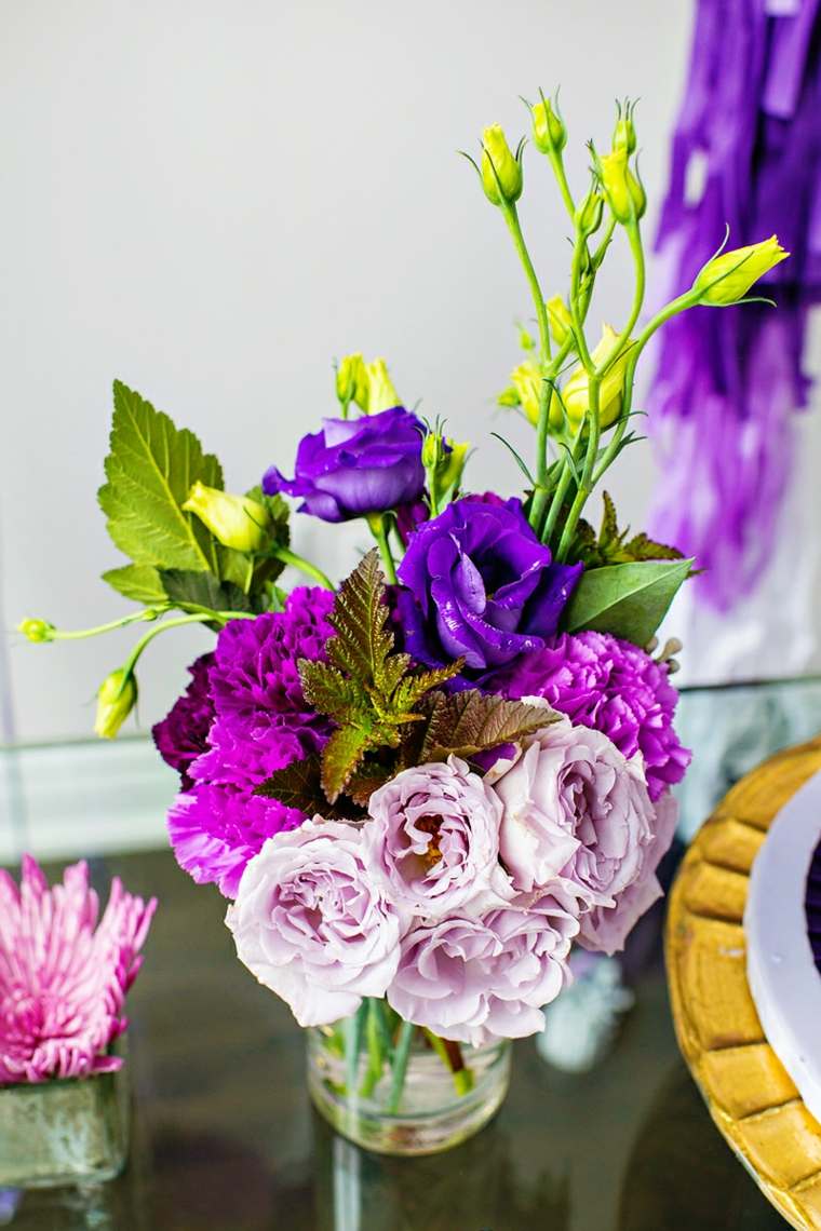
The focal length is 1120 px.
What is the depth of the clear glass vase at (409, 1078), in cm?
54.1
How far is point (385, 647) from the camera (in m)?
0.400
